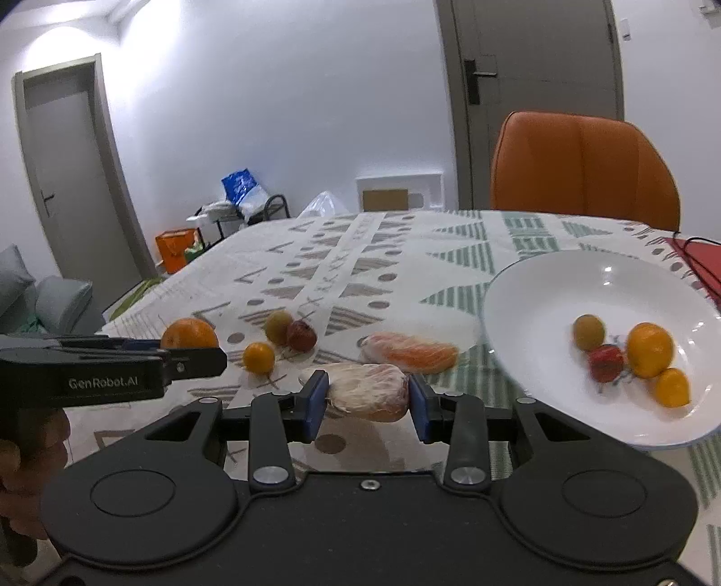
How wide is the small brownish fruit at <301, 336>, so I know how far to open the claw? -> 23 millimetres or so.
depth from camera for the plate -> Somewhere near 241 millimetres.
